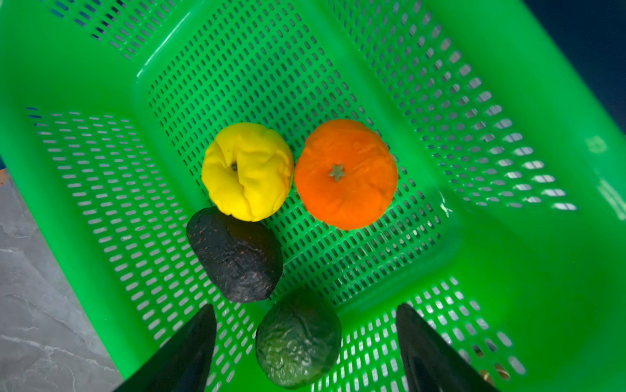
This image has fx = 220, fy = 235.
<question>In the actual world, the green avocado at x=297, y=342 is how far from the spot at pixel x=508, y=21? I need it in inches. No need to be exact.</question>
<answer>It comes to 8 inches.</answer>
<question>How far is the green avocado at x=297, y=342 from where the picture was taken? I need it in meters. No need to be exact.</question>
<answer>0.15 meters or so.</answer>
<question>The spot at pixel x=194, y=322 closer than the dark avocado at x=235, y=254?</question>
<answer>Yep.</answer>
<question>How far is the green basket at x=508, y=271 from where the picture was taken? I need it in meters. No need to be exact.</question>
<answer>It's about 0.13 meters away.</answer>
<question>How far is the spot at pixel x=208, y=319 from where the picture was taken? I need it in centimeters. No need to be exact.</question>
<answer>Approximately 9 centimeters.</answer>
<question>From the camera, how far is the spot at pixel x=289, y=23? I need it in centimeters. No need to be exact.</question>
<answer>Its depth is about 19 centimeters.</answer>
